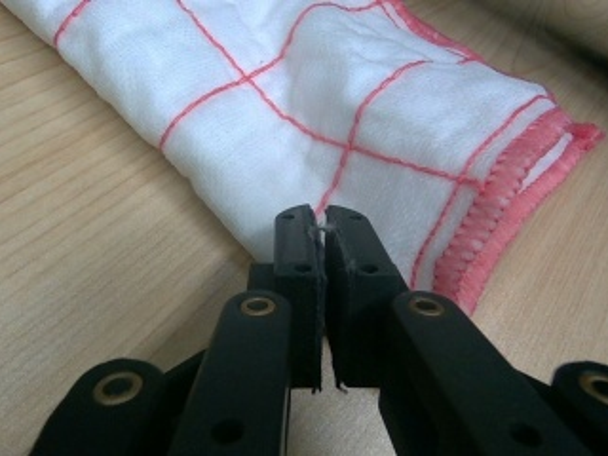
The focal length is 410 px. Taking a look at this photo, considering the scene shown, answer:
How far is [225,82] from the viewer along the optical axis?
122mm

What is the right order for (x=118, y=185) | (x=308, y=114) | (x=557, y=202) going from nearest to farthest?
(x=118, y=185) < (x=308, y=114) < (x=557, y=202)

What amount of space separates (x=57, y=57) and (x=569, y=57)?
22.8 centimetres

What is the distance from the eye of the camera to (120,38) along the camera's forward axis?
0.12 m

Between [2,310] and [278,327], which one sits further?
[2,310]

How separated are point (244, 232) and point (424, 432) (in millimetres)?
61

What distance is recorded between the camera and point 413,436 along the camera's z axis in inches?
2.54

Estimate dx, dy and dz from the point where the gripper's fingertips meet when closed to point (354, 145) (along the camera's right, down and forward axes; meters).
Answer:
(0.013, -0.034, 0.018)

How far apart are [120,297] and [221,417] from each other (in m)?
0.06

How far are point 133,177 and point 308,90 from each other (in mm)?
62

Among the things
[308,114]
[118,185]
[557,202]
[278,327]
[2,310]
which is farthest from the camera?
[557,202]

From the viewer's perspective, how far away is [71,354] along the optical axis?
9.1 cm

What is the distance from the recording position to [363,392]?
0.10 metres

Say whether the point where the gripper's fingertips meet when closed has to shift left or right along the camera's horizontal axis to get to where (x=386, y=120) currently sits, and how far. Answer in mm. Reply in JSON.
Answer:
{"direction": "right", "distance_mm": 23}

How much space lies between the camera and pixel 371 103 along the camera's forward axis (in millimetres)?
132

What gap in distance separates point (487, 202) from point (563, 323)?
0.05 m

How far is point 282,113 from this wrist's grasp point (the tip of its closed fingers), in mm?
48

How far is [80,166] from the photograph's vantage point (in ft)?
0.38

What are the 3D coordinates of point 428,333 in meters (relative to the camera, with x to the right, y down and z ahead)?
(0.019, 0.016, 0.064)

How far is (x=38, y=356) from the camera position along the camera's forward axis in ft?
0.29

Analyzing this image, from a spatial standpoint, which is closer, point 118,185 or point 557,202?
point 118,185

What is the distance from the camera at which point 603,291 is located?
141 mm

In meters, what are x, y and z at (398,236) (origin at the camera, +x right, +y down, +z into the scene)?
(0.025, 0.002, 0.111)

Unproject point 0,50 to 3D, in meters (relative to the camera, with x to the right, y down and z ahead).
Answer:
(-0.098, -0.058, 0.127)

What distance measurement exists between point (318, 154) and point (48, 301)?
0.09m

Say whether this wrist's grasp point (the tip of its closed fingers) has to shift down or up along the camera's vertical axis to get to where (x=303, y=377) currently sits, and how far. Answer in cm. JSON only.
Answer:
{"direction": "down", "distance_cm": 2.1}
